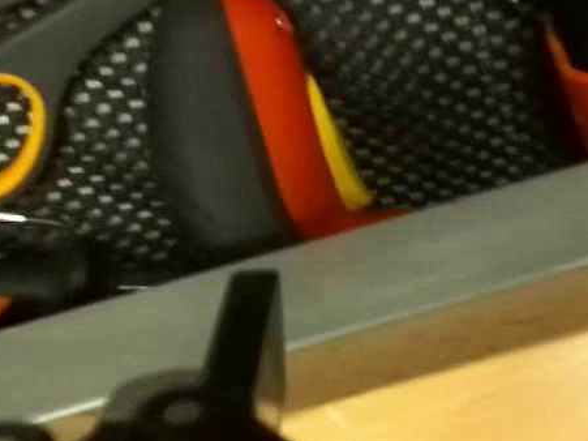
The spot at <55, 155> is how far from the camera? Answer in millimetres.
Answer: 297 millimetres
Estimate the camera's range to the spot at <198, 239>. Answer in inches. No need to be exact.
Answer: 11 inches
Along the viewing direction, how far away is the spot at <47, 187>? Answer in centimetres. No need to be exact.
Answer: 30 centimetres
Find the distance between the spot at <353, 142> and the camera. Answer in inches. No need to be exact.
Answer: 12 inches
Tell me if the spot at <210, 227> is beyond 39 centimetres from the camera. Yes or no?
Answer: no
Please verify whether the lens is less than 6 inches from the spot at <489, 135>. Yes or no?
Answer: no
